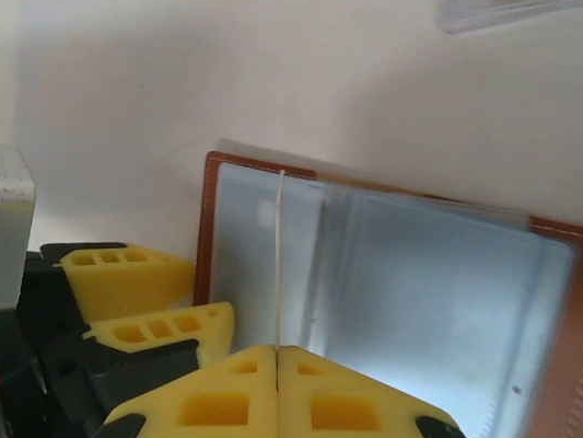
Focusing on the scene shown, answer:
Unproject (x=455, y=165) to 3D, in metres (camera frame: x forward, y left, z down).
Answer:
(0.141, -0.053, -0.017)

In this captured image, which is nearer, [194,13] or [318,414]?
[318,414]

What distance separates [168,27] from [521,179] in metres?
0.183

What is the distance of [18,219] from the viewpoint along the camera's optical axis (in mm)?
116

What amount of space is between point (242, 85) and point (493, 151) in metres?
0.110

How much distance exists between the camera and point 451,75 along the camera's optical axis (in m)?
0.139

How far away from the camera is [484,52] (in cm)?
13.3

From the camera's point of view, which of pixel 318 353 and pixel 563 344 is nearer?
pixel 563 344

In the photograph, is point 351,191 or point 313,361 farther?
point 351,191

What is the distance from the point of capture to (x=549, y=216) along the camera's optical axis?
0.413 ft

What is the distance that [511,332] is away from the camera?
0.428 ft

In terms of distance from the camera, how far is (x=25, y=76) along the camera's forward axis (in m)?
0.328

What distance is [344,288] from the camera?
0.531 feet

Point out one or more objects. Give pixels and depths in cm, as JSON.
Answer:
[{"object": "open card holder", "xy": [418, 279], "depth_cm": 14.5}, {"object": "wooden stick", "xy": [278, 257], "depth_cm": 17.7}]

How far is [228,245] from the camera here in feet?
0.637

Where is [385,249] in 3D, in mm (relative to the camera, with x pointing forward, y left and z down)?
(152, -33, 10)

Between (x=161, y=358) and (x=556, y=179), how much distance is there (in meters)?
0.134

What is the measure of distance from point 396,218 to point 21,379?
131 mm
